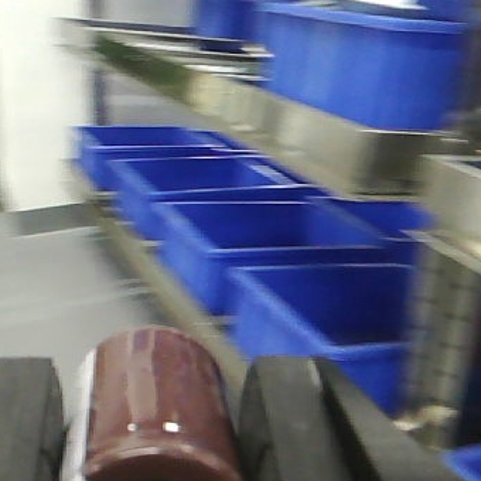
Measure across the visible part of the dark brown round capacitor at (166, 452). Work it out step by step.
Real size: about 2.5 cm
Edge pixels: (65, 452), (238, 452)
Size in the image = 238 - 65 = 173 px
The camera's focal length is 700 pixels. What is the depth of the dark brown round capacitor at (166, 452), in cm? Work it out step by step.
Distance = focal length * real size / size in the image = 700 * 2.5 / 173 = 10.1 cm
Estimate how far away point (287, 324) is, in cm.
118.4
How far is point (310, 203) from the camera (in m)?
1.78
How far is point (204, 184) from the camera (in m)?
2.06
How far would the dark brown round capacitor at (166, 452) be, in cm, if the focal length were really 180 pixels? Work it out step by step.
Distance = focal length * real size / size in the image = 180 * 2.5 / 173 = 2.6 cm
